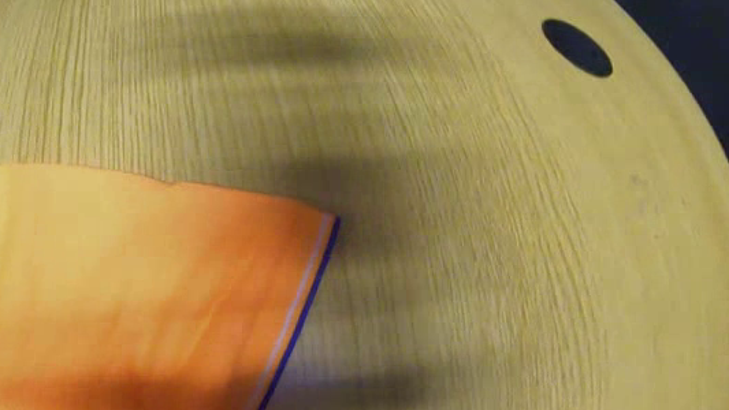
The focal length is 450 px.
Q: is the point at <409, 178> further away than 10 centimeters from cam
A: yes
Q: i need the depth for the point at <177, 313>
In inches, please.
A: The camera is 5.2 inches from the point at <177, 313>.
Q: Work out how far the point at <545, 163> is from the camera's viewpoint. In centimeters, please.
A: It's 18.5 centimeters away.
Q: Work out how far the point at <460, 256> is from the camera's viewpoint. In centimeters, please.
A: About 15.9 centimeters.
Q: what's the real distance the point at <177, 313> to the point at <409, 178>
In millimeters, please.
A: My estimate is 102 millimeters.
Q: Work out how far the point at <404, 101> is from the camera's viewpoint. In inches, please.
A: Roughly 7.2 inches from the viewpoint.
